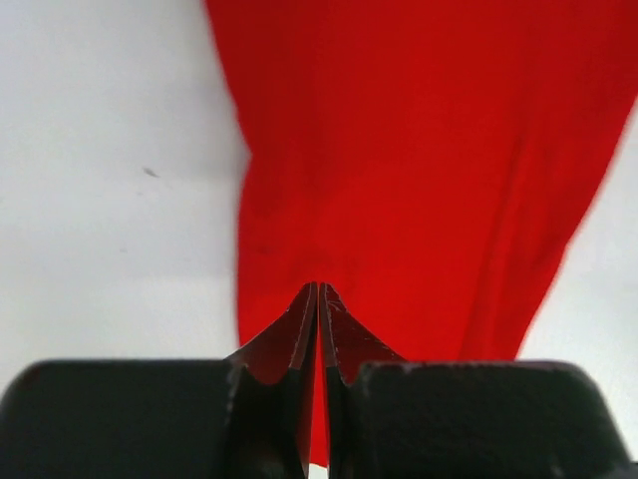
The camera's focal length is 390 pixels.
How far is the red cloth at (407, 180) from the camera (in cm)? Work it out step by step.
Physical span ≈ 17.6 cm
Opposite edges: (245, 180), (600, 180)
Span in the image = 600 − 245 = 355 px
Depth = focal length × physical span ÷ span in the image = 390 × 17.6 ÷ 355 = 19.3 cm
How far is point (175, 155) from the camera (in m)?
0.19
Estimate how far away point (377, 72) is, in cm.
16.5
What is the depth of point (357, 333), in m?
0.09
